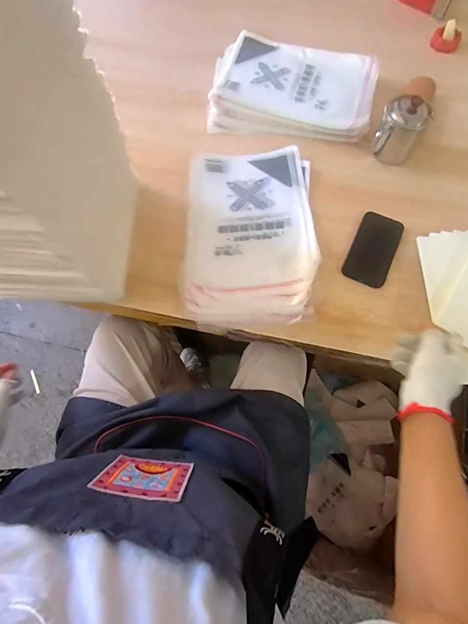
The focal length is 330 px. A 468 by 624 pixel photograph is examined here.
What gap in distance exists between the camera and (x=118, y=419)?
0.551m

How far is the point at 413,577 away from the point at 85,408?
0.513 metres

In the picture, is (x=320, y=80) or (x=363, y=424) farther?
(x=363, y=424)

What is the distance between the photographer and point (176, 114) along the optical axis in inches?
28.67

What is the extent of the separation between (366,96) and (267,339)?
1.829ft

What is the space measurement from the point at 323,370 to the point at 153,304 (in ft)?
2.847

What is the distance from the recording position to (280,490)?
0.509m

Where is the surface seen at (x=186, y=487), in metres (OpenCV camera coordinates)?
(-0.044, 0.161, 0.306)

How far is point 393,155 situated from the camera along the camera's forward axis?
66.0 cm

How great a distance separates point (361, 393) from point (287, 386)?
27.36 inches

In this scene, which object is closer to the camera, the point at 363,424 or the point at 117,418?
the point at 117,418

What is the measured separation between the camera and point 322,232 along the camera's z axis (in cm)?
62.7

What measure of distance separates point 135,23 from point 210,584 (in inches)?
43.88

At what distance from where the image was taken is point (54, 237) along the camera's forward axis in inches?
13.84

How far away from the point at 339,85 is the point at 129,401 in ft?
2.493

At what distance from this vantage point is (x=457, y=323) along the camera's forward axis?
522mm

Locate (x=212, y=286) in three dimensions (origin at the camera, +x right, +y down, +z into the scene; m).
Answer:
(-0.037, -0.044, 0.573)

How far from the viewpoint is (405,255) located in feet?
1.961

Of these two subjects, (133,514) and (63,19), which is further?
(63,19)

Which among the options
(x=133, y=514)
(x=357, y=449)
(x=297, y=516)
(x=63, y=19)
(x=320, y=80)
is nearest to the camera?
(x=133, y=514)

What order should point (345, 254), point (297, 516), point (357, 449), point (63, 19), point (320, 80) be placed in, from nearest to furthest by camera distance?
point (63, 19) < point (297, 516) < point (345, 254) < point (320, 80) < point (357, 449)

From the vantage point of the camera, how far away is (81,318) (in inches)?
55.33

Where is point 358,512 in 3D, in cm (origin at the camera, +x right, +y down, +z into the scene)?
(38.5, 62.3, 103.3)
